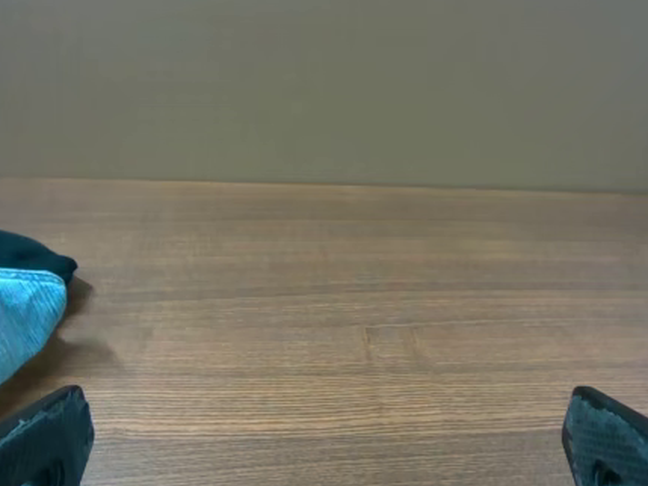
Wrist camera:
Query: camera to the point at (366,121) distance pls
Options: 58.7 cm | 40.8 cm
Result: 58.7 cm
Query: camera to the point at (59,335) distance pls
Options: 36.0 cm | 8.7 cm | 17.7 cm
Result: 36.0 cm
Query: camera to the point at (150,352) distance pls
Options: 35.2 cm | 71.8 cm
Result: 35.2 cm
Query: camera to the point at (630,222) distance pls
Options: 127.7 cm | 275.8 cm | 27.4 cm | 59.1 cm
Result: 59.1 cm
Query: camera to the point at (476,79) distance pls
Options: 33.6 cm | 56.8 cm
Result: 56.8 cm
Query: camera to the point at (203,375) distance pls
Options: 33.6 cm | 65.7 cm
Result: 33.6 cm
